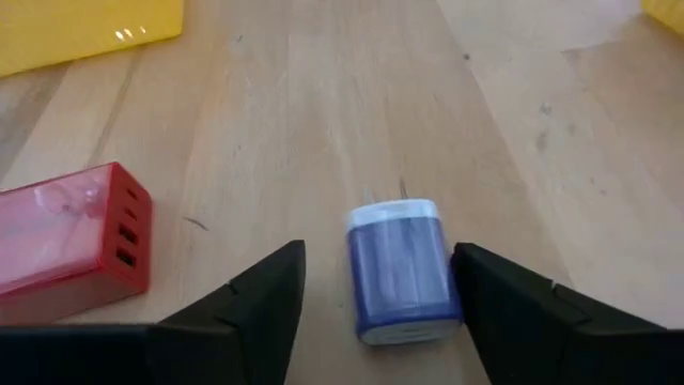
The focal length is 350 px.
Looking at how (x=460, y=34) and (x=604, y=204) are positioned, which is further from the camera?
(x=460, y=34)

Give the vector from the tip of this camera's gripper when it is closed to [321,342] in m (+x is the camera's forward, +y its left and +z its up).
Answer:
(-0.012, 0.017, -0.023)

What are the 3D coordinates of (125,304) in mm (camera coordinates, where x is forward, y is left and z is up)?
(100, 64, -32)

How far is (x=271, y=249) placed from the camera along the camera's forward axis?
10.9 centimetres

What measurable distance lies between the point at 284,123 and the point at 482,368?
0.110m

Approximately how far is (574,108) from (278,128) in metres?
0.118

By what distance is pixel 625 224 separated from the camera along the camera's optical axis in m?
0.107

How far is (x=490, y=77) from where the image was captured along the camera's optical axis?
0.481 feet

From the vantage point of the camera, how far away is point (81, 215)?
92mm

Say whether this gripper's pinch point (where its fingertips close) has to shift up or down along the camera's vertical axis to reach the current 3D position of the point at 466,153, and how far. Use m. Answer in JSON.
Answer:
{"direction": "up", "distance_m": 0.034}

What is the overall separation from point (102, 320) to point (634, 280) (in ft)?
0.508

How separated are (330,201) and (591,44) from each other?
13.9 centimetres

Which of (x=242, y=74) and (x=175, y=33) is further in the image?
(x=175, y=33)

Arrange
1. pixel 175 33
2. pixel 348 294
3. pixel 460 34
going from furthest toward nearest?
pixel 175 33
pixel 460 34
pixel 348 294

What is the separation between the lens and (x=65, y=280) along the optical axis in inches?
3.41

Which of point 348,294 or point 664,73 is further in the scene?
point 664,73

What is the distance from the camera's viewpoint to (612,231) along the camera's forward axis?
0.349 ft

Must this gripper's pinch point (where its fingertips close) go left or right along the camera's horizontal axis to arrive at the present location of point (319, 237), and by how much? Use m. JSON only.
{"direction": "left", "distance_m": 0.019}

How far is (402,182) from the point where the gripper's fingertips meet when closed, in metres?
0.028

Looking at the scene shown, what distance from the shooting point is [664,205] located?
0.110 m

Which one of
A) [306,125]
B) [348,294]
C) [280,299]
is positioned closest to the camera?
[280,299]

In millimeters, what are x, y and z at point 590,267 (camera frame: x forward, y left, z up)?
(101, -73, -22)

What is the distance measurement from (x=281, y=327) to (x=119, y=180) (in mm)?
68

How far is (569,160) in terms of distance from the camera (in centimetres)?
12.2

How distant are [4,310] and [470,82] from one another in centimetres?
17.2

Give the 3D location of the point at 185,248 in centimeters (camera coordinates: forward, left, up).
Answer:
(10.9, 5.0, -1.7)

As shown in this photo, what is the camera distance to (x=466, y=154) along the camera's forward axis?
0.127 m
